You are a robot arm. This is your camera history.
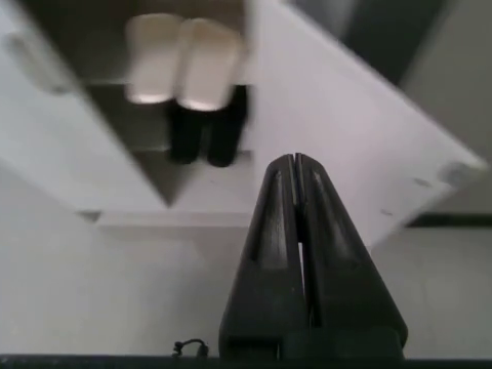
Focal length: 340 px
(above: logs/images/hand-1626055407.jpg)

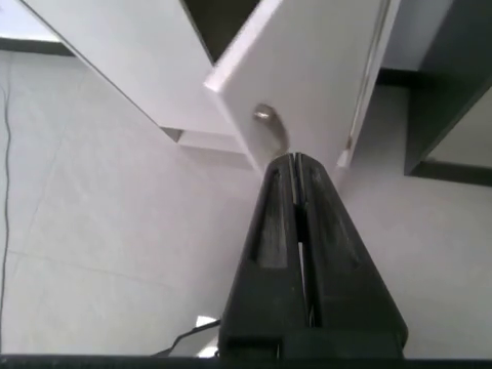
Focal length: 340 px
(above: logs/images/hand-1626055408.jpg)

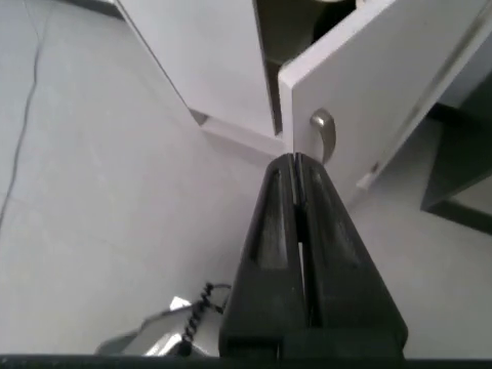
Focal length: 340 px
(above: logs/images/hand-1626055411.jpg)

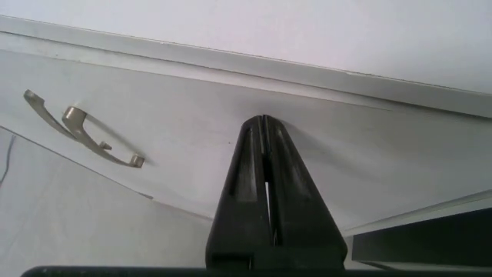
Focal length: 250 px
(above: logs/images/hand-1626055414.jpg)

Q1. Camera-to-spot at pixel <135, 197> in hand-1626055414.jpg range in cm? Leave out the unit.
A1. 100.3

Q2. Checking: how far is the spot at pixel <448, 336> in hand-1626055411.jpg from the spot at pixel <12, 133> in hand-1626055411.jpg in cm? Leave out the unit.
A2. 161.3

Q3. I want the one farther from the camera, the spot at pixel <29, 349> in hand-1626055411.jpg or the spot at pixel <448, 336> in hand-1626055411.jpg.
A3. spot at pixel <29, 349> in hand-1626055411.jpg

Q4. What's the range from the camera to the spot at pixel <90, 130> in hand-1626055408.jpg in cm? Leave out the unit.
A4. 128.7

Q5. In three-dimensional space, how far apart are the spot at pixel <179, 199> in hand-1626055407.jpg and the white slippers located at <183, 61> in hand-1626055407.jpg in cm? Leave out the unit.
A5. 49.7

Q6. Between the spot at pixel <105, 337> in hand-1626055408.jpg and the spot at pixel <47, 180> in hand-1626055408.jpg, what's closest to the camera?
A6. spot at pixel <105, 337> in hand-1626055408.jpg

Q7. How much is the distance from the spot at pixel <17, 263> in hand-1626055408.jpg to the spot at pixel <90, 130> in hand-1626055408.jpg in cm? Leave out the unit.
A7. 52.8

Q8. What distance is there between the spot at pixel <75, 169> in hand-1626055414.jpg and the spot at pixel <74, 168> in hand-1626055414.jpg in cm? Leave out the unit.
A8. 1.0

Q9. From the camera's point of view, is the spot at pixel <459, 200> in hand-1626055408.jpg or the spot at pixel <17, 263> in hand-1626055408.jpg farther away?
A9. spot at pixel <17, 263> in hand-1626055408.jpg

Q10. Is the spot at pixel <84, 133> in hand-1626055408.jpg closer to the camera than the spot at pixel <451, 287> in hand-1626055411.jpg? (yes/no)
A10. no

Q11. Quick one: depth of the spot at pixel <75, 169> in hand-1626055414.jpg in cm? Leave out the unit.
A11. 106.3

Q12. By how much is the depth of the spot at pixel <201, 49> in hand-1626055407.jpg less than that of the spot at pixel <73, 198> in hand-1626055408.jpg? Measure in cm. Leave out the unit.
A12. 67.6

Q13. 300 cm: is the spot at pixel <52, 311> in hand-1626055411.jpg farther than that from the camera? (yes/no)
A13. no

